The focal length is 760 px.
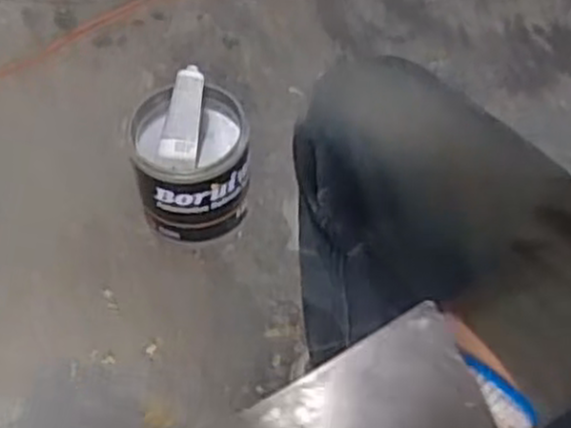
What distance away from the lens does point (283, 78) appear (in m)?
1.16

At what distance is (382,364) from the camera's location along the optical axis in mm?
330

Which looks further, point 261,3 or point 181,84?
point 261,3

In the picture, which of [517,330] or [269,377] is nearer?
[517,330]

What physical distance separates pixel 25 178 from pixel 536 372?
83.7 cm

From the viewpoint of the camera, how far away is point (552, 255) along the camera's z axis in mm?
381

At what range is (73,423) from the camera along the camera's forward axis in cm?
86.1

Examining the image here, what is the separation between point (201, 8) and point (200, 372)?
24.99 inches

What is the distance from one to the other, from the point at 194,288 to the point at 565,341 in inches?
24.83

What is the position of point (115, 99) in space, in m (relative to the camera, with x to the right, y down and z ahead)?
(-0.259, -0.173, 1.113)

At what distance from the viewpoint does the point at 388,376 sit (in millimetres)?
332

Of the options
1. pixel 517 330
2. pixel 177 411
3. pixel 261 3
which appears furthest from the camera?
pixel 261 3

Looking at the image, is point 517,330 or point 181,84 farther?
point 181,84

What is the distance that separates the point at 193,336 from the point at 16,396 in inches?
8.61

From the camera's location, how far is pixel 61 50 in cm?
116.5

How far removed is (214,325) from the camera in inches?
36.88

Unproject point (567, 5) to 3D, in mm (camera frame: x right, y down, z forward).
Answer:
(450, -342, 1279)

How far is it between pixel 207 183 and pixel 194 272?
0.14 m

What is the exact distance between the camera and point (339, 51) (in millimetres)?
1203

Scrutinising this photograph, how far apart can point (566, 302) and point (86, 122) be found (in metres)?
0.85

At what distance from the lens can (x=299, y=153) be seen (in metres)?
0.58

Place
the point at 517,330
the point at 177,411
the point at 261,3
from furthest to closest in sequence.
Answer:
the point at 261,3, the point at 177,411, the point at 517,330

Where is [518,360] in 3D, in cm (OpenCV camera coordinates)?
(10.7, 6.8, 38.2)
